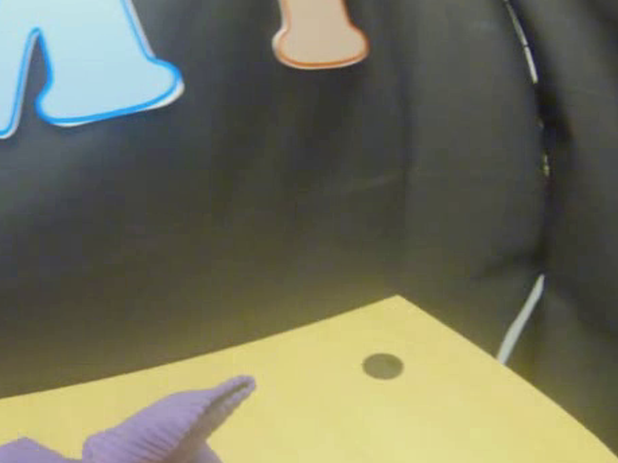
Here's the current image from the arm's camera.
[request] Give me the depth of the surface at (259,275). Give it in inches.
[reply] 21.8 inches, roughly.
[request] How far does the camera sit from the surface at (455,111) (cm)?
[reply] It's roughly 62.1 centimetres from the lens.
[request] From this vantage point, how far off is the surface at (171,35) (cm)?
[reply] It's about 41.5 centimetres away.
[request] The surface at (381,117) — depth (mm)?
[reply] 588 millimetres, roughly.
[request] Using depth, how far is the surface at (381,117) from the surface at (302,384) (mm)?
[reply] They're about 403 millimetres apart.
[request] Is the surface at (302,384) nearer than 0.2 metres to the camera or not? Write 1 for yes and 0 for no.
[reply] 0
